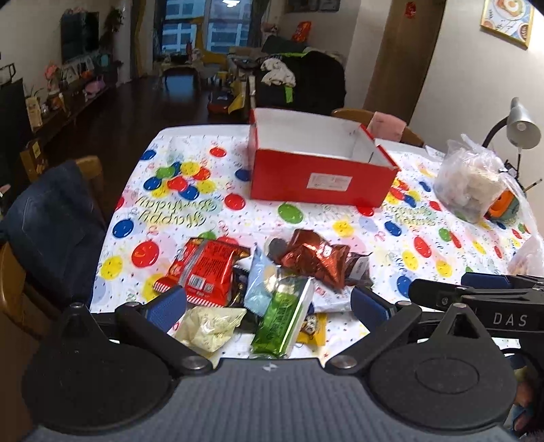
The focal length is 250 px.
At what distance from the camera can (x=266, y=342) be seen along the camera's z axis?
260mm

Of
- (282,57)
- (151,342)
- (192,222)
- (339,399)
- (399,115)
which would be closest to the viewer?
(339,399)

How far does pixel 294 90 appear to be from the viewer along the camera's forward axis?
1.890 metres

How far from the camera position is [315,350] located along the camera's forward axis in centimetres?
28.9

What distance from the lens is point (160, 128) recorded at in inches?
78.21

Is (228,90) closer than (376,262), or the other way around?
(376,262)

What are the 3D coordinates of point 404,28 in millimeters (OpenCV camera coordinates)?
(1278, -1874, 1601)

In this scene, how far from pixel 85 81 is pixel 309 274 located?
3.645 m

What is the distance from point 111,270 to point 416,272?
502 mm

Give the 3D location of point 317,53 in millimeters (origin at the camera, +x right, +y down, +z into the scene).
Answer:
(396, -1437, 1733)

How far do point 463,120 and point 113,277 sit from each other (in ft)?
4.714

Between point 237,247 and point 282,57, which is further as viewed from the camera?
point 282,57

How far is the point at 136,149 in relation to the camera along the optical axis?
1.729 metres

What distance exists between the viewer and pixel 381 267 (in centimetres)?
39.6

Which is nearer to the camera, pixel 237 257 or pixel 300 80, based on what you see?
pixel 237 257

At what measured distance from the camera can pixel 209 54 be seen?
3595 millimetres

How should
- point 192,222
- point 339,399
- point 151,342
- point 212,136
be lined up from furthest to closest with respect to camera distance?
point 212,136 > point 192,222 > point 151,342 > point 339,399

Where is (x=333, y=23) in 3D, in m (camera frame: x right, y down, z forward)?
(0.653, -2.069, 1.919)

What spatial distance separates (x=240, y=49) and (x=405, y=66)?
178.5 cm

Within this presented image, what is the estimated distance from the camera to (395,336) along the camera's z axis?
0.070 m

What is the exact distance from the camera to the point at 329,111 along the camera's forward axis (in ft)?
6.797

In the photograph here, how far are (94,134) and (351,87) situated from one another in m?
2.446

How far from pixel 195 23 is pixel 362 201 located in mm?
4856
